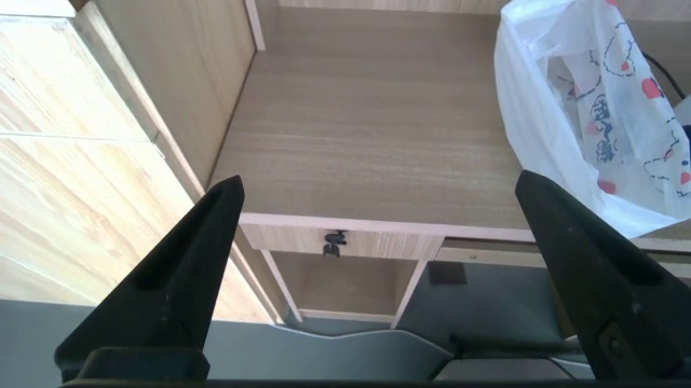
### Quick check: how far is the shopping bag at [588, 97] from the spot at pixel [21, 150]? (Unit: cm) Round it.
71

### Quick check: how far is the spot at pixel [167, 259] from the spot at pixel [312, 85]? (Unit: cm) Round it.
51

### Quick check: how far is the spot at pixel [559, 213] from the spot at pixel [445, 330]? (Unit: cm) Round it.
103

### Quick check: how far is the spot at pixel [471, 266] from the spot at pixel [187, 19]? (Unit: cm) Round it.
103

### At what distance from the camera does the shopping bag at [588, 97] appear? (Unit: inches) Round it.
20

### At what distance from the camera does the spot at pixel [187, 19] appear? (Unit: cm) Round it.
38

